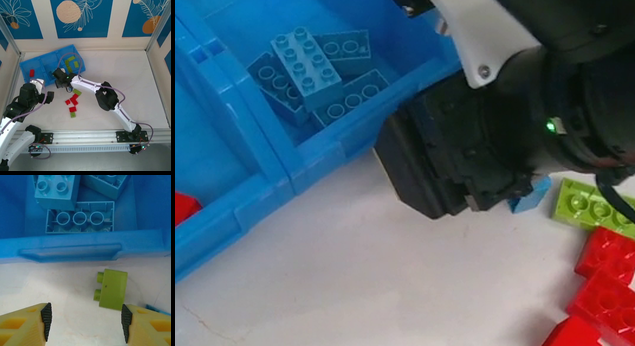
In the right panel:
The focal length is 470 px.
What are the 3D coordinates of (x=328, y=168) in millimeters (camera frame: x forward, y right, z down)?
(326, -53, -3)

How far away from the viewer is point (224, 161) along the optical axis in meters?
0.356

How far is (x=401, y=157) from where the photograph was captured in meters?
0.241

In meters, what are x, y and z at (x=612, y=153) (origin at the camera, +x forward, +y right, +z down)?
(0.173, 0.074, -0.007)

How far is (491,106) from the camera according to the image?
212 mm

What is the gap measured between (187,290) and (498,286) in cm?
21.6

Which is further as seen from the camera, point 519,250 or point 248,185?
point 519,250

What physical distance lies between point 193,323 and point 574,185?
0.286 m

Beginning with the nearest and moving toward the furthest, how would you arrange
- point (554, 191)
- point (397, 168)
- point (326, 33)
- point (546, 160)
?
1. point (546, 160)
2. point (397, 168)
3. point (554, 191)
4. point (326, 33)

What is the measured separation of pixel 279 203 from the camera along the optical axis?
1.023ft

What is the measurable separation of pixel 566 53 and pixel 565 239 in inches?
8.72

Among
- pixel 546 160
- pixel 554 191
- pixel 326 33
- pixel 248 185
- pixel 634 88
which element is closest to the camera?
pixel 634 88

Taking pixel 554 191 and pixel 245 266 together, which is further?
pixel 554 191

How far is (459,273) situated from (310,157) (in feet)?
0.423

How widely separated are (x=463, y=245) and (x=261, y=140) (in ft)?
0.513

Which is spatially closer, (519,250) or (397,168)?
(397,168)

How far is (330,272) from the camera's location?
31.9cm

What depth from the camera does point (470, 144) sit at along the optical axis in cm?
21.5

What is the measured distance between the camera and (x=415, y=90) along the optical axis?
338 mm

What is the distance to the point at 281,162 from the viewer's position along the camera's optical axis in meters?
0.289

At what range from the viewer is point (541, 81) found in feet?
0.601

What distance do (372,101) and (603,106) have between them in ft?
0.622

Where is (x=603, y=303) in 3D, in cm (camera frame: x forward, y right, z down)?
(29.5, 12.5, 8.2)
